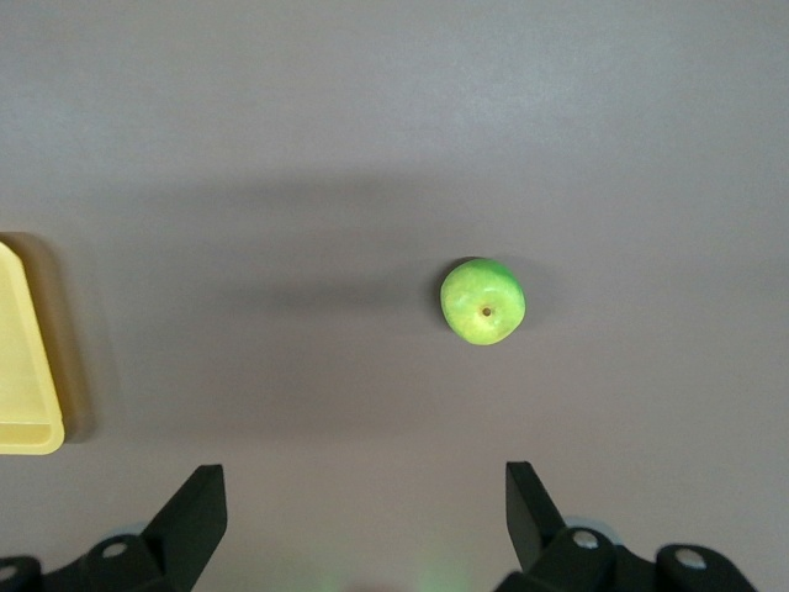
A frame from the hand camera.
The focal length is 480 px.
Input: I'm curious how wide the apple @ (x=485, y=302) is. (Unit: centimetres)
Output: The apple @ (x=485, y=302): about 8.2 cm.
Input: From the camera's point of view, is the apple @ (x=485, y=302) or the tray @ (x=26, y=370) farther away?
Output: The tray is farther.
